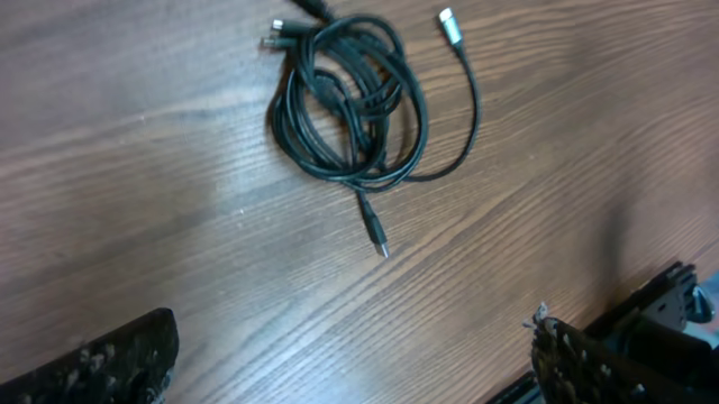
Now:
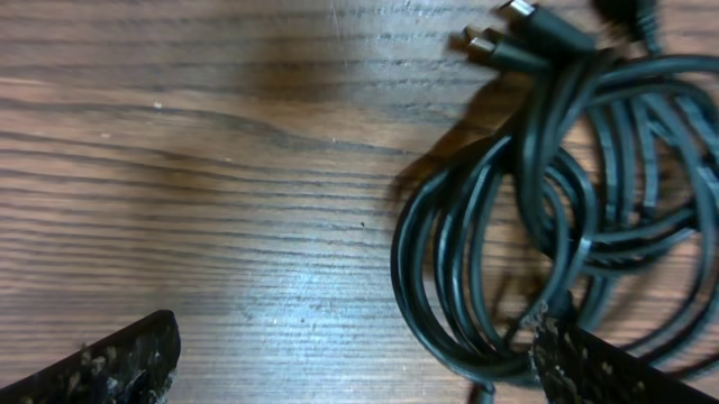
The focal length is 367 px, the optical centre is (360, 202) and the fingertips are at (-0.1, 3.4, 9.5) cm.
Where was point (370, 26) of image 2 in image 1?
[222, 53]
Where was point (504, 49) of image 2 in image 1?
[279, 40]
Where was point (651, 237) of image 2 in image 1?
[385, 94]
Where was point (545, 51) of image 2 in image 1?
[293, 35]
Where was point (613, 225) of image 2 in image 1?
[368, 96]
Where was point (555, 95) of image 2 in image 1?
[301, 49]
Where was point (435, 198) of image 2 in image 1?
[280, 107]
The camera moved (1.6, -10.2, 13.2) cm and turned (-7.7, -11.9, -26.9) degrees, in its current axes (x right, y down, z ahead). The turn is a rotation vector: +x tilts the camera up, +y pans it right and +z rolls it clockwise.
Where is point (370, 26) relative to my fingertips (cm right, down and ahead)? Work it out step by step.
Match in image 1: (222, 53)
Lens distortion: small
Without the rotation = (222, 53) rotated by (7.7, 11.9, 26.9) degrees = (390, -32)
Disparity in y = -32 − 26 = -58 px
Pixels from centre = -32 − 202 = -234 px
Depth = (focal length × move down − pixels from centre × move ahead) / disparity = (367 × (-10.2) − (-234) × 13.2) / (-58) = (-3743.4 − (-3088.8)) / (-58) = -654.6 / (-58) = 11.3 cm
Right of the camera = (x − centre x) × depth / focal length = (370 − 360) × 11.3 / 367 = 0.3 cm
Down from the camera = (y − centre y) × depth / focal length = (26 − 202) × 11.3 / 367 = -5.4 cm
Offset = (right, down, depth) − fingertips = (0.3, -5.4, 11.3) − (-0.1, 3.4, 9.5) = (0.4, -8.8, 1.8) cm
Between the fingers? no
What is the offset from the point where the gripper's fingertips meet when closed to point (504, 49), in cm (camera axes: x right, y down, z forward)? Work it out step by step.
Match in image 1: (279, 40)
Lens distortion: small
Without the rotation = (279, 40) rotated by (7.7, 11.9, 26.9) degrees = (450, -24)
Disparity in y = -24 − 49 = -73 px
Pixels from centre = -24 − 202 = -226 px
Depth = (focal length × move down − pixels from centre × move ahead) / disparity = (367 × (-10.2) − (-226) × 13.2) / (-73) = (-3743.4 − (-2983.2)) / (-73) = -760.2 / (-73) = 10.4 cm
Right of the camera = (x − centre x) × depth / focal length = (504 − 360) × 10.4 / 367 = 4.1 cm
Down from the camera = (y − centre y) × depth / focal length = (49 − 202) × 10.4 / 367 = -4.3 cm
Offset = (right, down, depth) − fingertips = (4.1, -4.3, 10.4) − (-0.1, 3.4, 9.5) = (4.2, -7.7, 0.9) cm
Between the fingers? no
